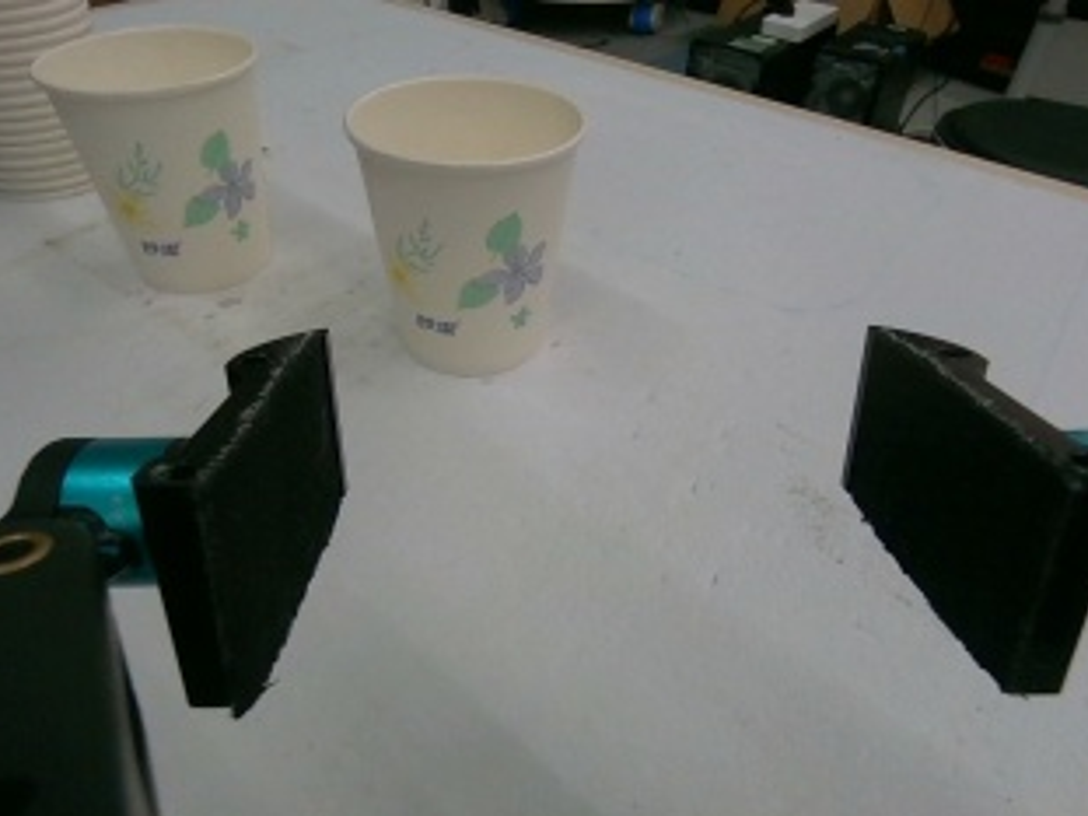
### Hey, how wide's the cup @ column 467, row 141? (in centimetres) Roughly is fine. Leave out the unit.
6

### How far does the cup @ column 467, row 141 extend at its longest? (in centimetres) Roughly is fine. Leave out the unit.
10

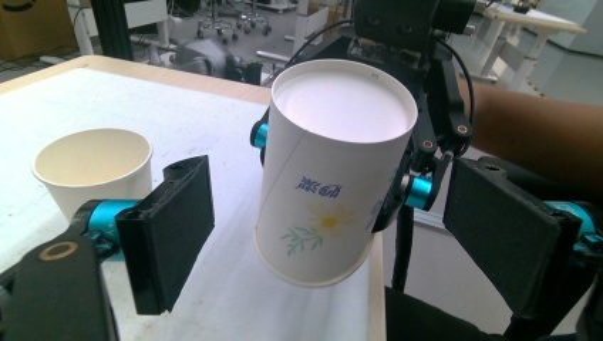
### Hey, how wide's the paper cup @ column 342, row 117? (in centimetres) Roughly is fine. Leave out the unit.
5

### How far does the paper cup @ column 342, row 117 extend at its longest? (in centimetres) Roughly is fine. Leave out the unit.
10

